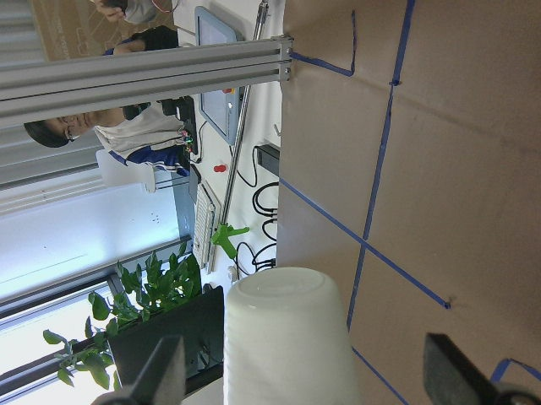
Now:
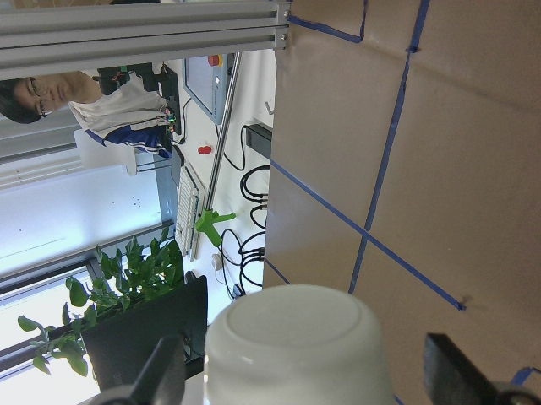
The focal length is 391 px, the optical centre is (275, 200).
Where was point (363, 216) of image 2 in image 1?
[361, 227]
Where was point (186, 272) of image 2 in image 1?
[203, 284]
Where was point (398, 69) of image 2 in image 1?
[384, 99]
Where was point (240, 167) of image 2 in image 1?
[252, 184]
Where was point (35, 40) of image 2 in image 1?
[79, 85]
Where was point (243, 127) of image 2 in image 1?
[255, 147]
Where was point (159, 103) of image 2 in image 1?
[177, 125]
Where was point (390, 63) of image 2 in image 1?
[378, 94]
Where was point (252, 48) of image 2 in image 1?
[259, 81]
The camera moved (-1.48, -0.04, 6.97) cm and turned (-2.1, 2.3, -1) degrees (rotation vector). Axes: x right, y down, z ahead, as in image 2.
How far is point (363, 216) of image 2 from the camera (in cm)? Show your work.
In image 1: (361, 227)
Lens distortion: small
Without the rotation = (361, 227) rotated by (2.1, -2.3, 1) degrees = (344, 214)
Parallax in x = 344 - 363 = -19 px
Pixels from centre = 344 - 275 = 69 px
Depth = (focal length × move right - pixels from centre × move ahead) / parallax = (391 × (-1.48) - 69 × 6.97) / (-19) = (-578.68 - 480.93) / (-19) = -1059.61 / (-19) = 55.8 cm
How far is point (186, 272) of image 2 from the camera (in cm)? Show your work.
In image 1: (203, 284)
Lens distortion: small
Without the rotation = (203, 284) rotated by (2.1, -2.3, 1) degrees = (186, 268)
Parallax in y = 268 - 272 = -4 px, too small to triangulate
Estimated depth ≈ 166.7 cm
